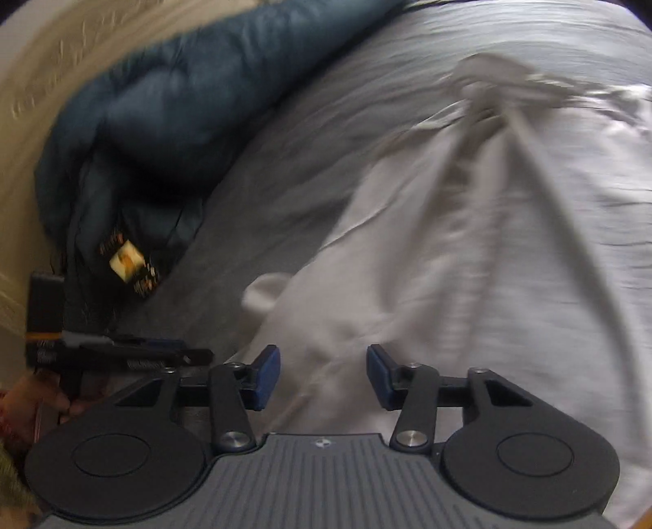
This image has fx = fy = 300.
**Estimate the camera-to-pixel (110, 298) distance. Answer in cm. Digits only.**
53

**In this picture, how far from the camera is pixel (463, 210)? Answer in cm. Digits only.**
26

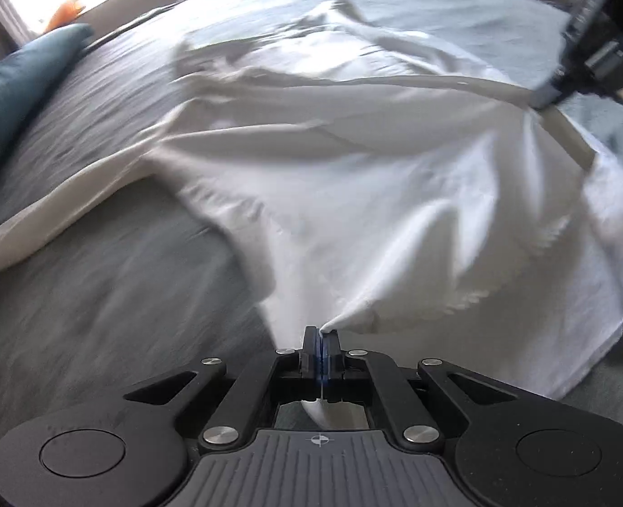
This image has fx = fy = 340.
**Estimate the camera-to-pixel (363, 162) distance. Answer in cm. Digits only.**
27

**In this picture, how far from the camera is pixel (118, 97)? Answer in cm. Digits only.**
54

